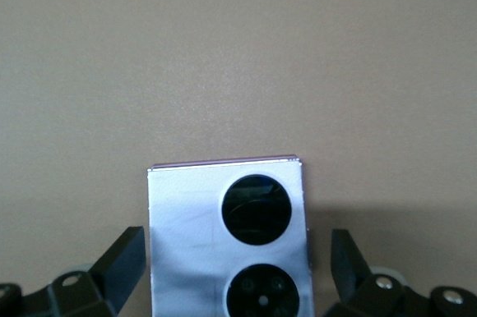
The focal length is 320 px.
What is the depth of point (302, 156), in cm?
16.6
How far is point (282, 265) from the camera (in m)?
0.142
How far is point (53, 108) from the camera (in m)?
0.175
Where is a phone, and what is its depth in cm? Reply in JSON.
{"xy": [229, 257], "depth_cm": 14.4}
